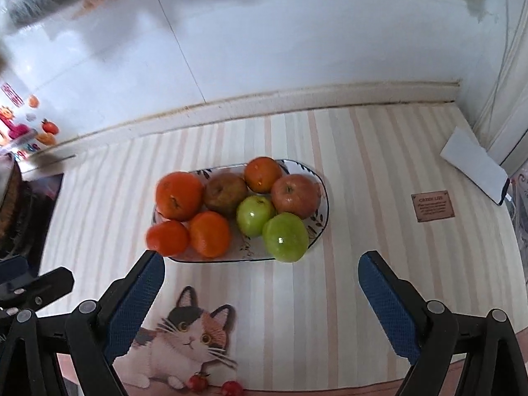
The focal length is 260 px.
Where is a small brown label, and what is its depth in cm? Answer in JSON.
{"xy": [433, 205], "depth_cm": 33.8}
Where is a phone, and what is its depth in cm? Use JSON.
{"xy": [476, 166], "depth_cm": 33.9}
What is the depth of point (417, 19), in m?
0.301
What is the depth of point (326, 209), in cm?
34.4
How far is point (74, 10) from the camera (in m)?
0.229
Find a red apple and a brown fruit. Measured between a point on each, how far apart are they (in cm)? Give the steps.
Red apple: at (295, 196), depth ≈ 32.0 cm
Brown fruit: at (225, 194), depth ≈ 34.8 cm
Offset in the image plane ≈ 9.2 cm
Depth offset = 34.8 − 32.0 = 2.8 cm
Total distance = √(offset in the image plane² + depth offset²) = √(9.2² + 2.8²) = 9.6 cm
